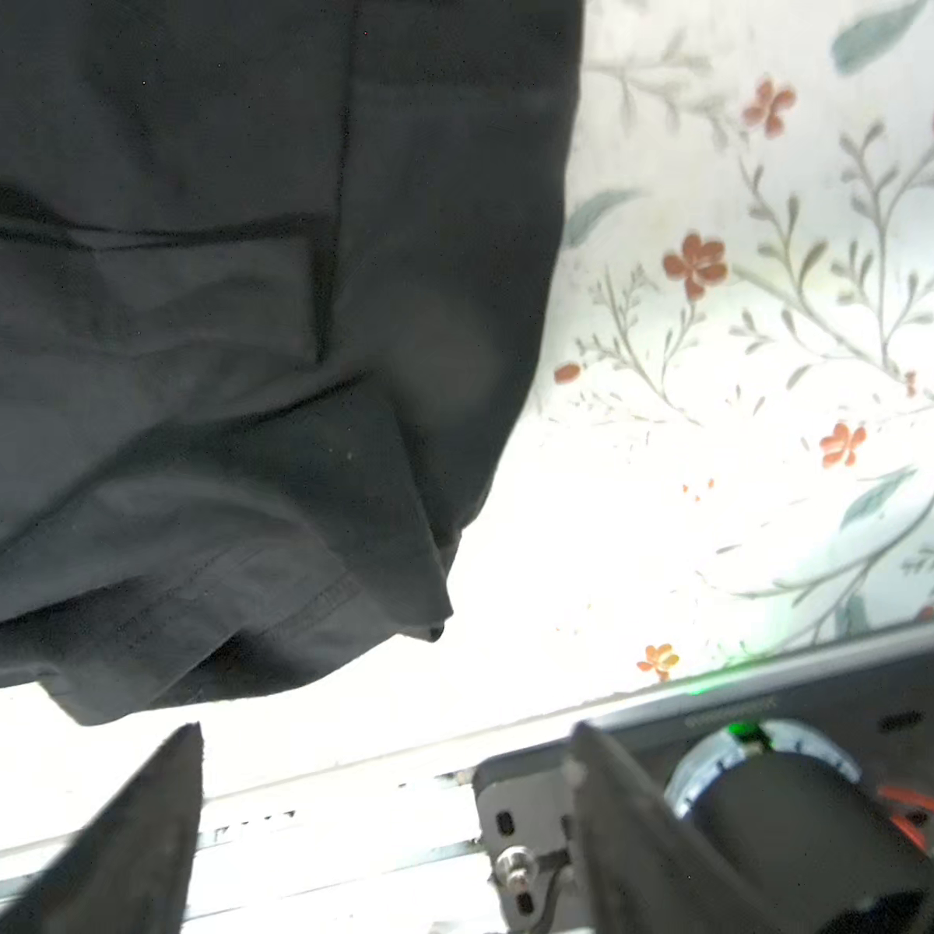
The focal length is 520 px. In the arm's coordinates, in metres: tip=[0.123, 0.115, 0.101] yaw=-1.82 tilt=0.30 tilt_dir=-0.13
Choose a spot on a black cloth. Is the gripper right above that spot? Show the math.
Black cloth: at (111, 274)
Spot straight below the gripper: (392, 592)
Error right in the picture: about -0.086 m
Error up in the picture: about 0.091 m
Picture right, in the arm's axes = (cos(yaw), sin(yaw)) = (cos(-1.82), sin(-1.82)) = (-0.247, -0.969)
Picture up, in the arm's axes = (-sin(yaw), cos(yaw)) = (0.969, -0.247)
Move = error right * picture right + error up * picture up = -0.086 * (-0.247, -0.969) + 0.091 * (0.969, -0.247) = (0.109, 0.061) m
Target = tip + move = (0.123, 0.115) + (0.109, 0.061) = (0.232, 0.176) m
Distance to move = sqrt(0.109^2 + 0.061^2) = 0.125 m
Lined up (within 0.02 m)? 0.125 >= 0.02, so no
